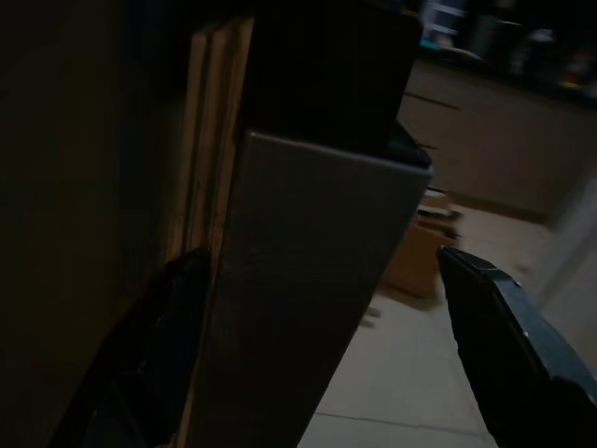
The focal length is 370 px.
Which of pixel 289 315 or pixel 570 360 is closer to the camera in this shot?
pixel 570 360

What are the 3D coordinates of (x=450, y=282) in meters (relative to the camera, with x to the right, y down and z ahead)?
(0.042, 0.016, 0.105)

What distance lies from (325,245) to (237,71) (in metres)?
0.04

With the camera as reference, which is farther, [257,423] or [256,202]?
[257,423]

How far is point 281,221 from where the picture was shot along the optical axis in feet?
0.29

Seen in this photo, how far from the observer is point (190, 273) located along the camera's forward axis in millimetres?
89

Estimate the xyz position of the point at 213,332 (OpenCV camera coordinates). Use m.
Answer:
(-0.026, 0.032, 0.110)

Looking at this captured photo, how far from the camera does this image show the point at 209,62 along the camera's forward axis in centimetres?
8.1

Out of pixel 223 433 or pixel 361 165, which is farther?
pixel 223 433

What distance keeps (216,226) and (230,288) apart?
17 millimetres

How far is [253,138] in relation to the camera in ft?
0.25

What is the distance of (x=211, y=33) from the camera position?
8.0cm

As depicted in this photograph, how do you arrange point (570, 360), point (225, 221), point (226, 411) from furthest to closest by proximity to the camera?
point (226, 411) > point (225, 221) > point (570, 360)

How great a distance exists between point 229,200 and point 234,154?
1.1 centimetres

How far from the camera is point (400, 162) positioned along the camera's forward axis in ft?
0.27

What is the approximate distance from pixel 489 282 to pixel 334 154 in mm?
43

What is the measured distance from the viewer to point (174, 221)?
0.11m

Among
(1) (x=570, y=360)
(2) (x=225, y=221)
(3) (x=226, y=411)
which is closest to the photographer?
(1) (x=570, y=360)

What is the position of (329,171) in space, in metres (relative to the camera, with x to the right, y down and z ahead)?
(0.006, -0.012, 0.082)

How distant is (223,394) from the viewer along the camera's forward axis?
124 millimetres

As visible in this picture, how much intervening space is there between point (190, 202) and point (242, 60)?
0.132 ft

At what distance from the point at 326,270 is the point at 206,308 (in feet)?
0.12

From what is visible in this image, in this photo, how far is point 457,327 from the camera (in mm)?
95
